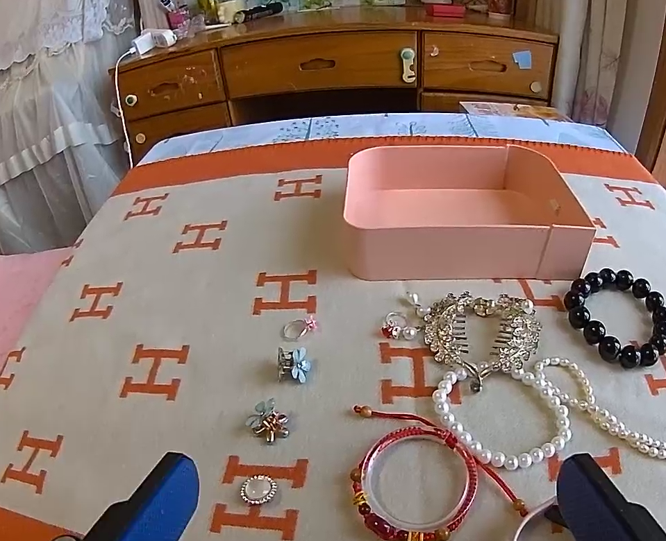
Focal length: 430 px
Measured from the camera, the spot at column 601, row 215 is 35 centimetres away.
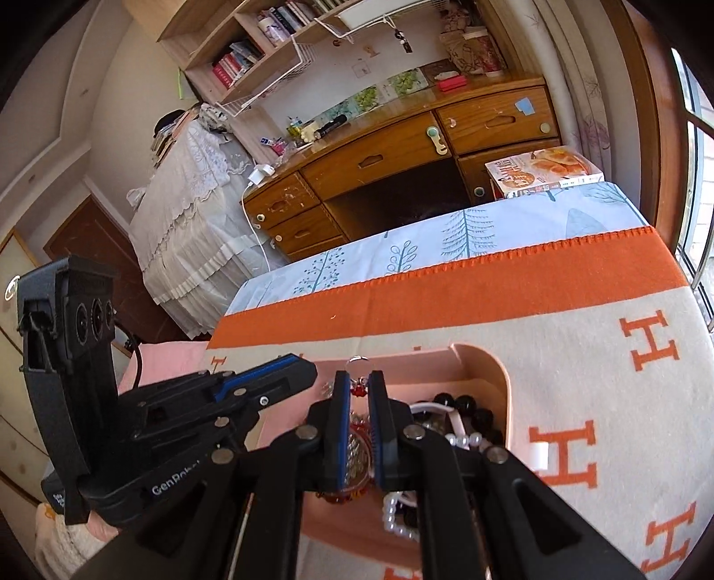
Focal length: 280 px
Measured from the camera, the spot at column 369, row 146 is 72 centimetres away.
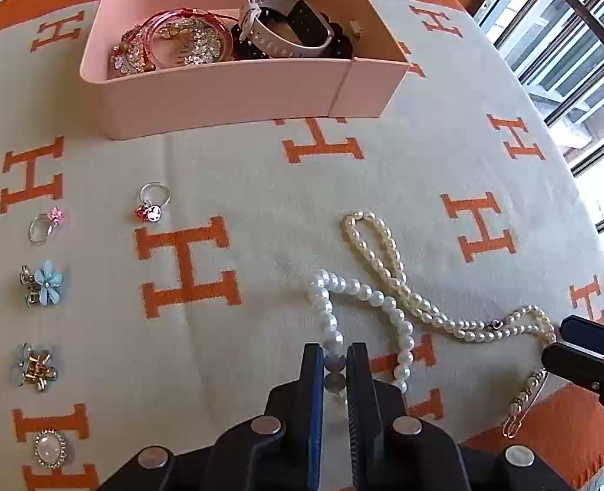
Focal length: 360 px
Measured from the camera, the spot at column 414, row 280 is 19 centimetres away.
